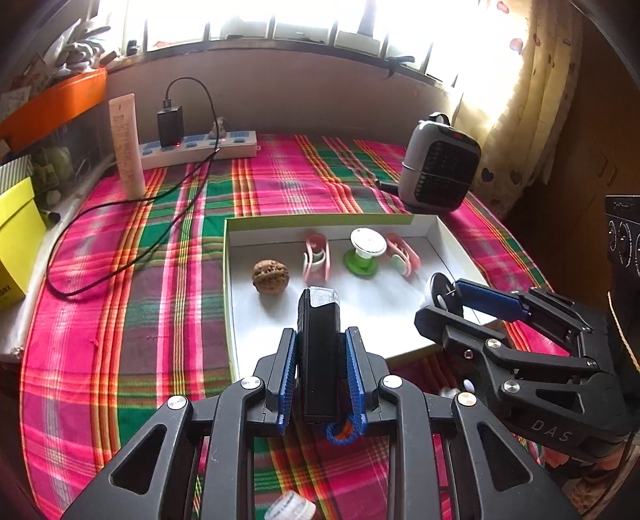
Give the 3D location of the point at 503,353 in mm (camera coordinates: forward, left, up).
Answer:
(82, -80, -36)

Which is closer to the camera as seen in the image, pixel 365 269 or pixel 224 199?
pixel 365 269

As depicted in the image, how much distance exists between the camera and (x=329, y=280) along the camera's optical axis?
8.90 inches

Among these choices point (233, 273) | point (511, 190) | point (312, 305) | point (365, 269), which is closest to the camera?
point (312, 305)

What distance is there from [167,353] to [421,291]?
238 millimetres

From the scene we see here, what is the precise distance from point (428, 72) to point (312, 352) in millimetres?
784

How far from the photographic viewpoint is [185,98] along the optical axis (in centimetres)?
36.9

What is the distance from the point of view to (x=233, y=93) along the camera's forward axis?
40.3 cm

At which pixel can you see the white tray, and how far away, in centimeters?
[452, 244], 25.4 centimeters

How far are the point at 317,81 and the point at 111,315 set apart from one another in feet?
1.887

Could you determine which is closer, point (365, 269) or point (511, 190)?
point (365, 269)

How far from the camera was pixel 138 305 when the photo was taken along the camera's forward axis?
172mm

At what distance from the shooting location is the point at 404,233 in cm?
28.1

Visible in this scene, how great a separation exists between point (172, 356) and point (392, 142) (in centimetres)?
69.2

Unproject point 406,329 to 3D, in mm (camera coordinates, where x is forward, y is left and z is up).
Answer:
(205, -76, -51)

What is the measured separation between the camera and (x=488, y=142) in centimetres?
57.5

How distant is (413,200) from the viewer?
326 millimetres

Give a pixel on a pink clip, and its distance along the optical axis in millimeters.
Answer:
(316, 260), 224 millimeters

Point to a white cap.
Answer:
(290,510)

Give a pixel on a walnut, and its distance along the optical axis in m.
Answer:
(271,277), 0.189 m

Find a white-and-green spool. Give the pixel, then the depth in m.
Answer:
(366,252), 0.212 m

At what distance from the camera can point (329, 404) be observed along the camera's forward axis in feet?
0.309
